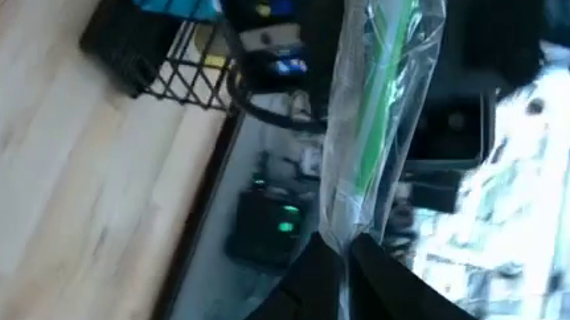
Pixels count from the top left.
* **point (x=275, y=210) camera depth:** 122 inches
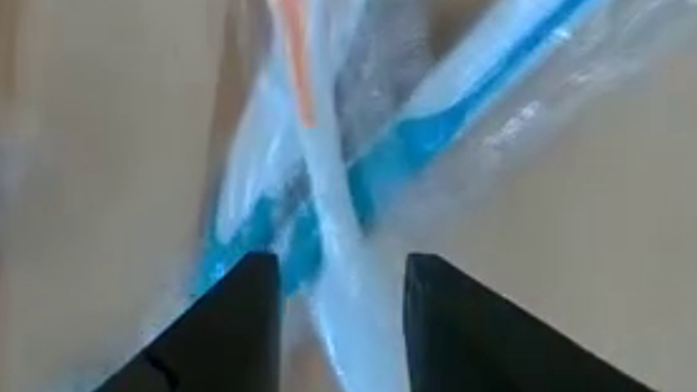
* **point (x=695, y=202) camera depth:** 6 inches
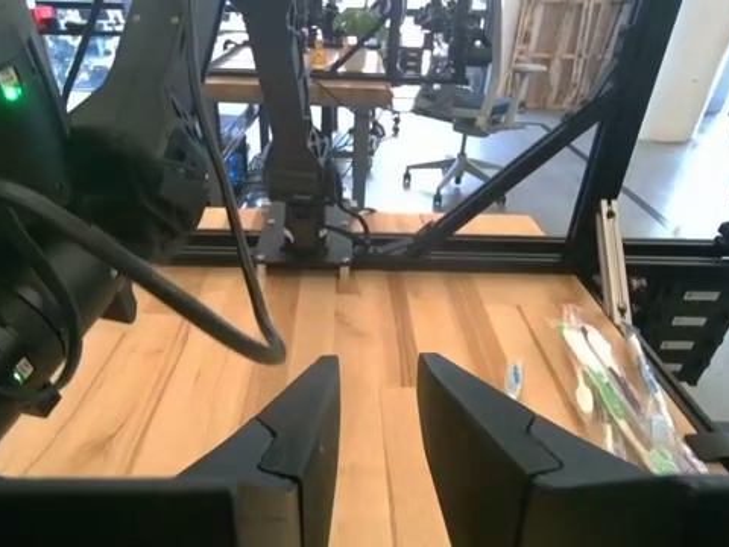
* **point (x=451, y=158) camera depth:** 130 inches
